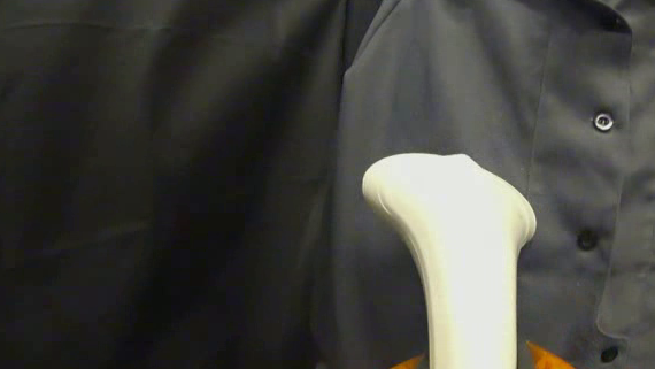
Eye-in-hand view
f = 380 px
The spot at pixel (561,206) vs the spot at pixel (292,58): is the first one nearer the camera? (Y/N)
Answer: Y
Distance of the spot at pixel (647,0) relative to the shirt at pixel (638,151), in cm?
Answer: 15.5
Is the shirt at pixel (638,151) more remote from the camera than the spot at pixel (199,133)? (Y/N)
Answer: N
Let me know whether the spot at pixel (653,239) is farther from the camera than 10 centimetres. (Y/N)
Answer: Y
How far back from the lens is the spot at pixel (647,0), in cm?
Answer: 18.6
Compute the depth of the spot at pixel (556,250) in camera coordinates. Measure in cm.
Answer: 22.5
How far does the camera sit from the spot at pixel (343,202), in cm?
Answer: 27.6
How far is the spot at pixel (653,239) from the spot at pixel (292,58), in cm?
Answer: 85.4
